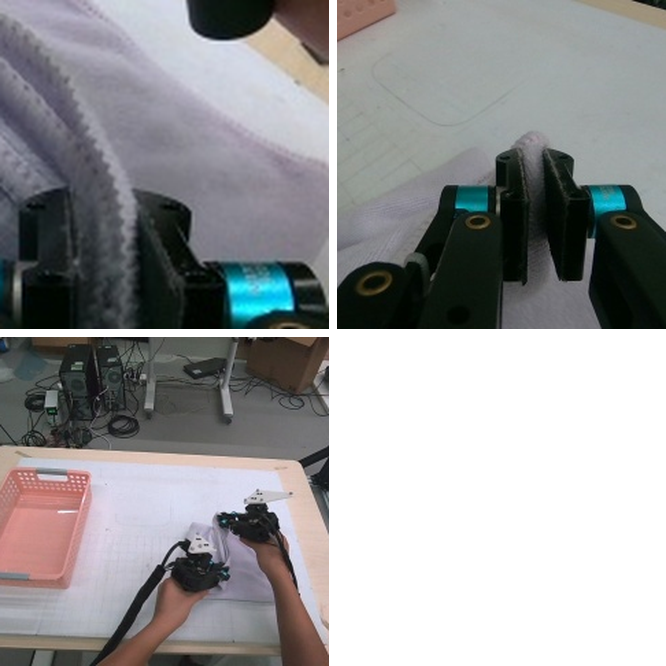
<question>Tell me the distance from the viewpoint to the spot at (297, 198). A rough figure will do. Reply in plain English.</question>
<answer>The depth at the spot at (297, 198) is 236 mm.</answer>
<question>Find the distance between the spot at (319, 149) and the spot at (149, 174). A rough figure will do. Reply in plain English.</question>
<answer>The straight-line distance between the spot at (319, 149) and the spot at (149, 174) is 99 mm.</answer>
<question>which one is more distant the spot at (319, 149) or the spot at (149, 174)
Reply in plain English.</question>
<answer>Of the spot at (319, 149) and the spot at (149, 174), the one with the larger depth is the spot at (319, 149).</answer>
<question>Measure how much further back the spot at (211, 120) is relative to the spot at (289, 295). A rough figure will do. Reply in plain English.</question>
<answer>The spot at (211, 120) sits deeper in the scene than the spot at (289, 295), by 155 mm.</answer>
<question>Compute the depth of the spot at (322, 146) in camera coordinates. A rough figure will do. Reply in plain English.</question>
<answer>From where the picture was taken, the spot at (322, 146) is about 280 mm away.</answer>
